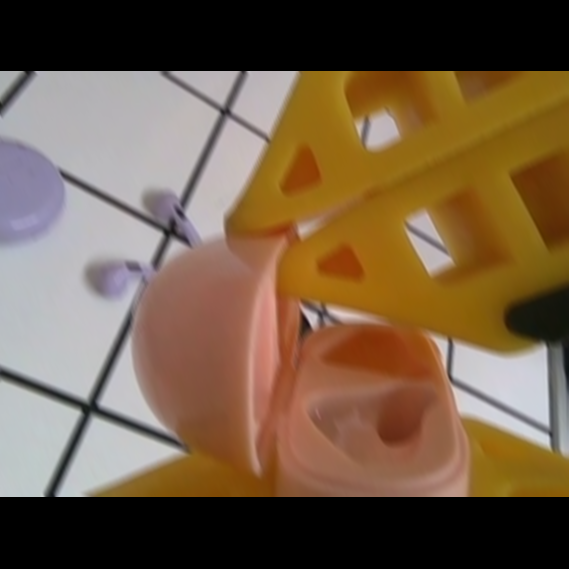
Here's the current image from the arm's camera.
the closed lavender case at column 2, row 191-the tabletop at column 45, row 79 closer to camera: closed lavender case
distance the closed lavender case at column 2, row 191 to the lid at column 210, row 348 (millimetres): 249
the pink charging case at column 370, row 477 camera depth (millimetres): 60
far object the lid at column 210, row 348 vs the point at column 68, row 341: point at column 68, row 341
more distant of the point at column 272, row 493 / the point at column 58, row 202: point at column 58, row 202
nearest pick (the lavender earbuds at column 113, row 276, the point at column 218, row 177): lavender earbuds at column 113, row 276
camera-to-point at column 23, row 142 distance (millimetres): 296
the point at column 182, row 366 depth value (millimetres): 65
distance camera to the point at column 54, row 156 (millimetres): 322
